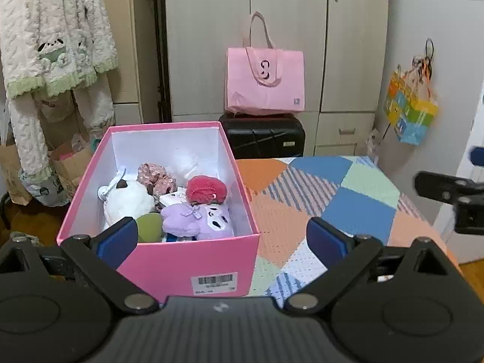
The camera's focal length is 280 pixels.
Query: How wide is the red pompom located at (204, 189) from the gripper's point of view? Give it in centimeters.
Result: Looks like 4.0 centimeters.
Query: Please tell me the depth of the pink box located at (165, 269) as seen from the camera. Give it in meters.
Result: 0.261 meters or so.
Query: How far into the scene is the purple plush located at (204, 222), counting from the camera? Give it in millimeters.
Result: Estimated at 363 millimeters.
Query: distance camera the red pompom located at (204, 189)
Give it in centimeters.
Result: 39.6 centimeters or so.
